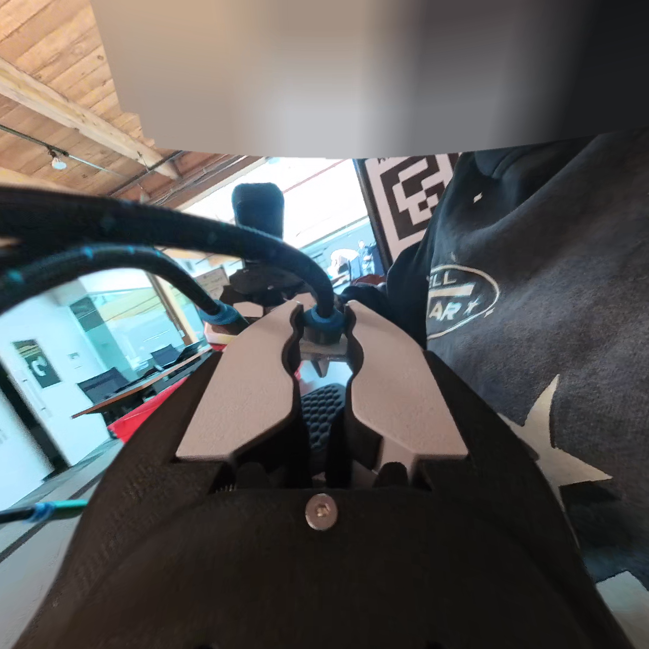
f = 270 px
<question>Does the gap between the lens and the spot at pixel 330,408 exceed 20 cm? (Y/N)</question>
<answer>Y</answer>
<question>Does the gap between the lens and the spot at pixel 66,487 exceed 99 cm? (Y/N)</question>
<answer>N</answer>
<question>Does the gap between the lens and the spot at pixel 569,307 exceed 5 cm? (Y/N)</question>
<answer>Y</answer>
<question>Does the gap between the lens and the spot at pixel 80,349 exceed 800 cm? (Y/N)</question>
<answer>N</answer>
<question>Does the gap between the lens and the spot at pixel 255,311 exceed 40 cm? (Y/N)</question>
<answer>N</answer>
